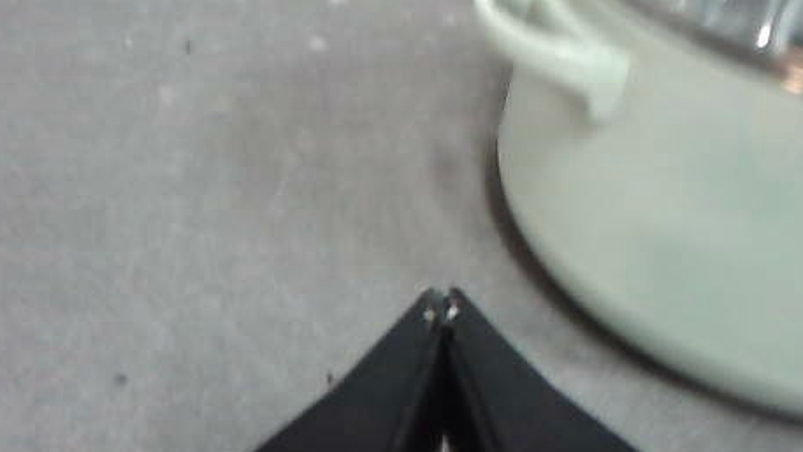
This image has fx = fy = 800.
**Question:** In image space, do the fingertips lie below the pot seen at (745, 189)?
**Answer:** Yes.

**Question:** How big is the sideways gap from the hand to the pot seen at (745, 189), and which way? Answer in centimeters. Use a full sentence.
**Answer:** To line the gripper up with the pot seen at (745, 189), it needs to move 9.2 cm to the right.

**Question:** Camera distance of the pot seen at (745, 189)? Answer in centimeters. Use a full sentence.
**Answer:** From the lens, the pot seen at (745, 189) is about 24.2 cm away.

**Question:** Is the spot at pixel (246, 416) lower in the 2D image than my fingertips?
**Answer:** Yes.

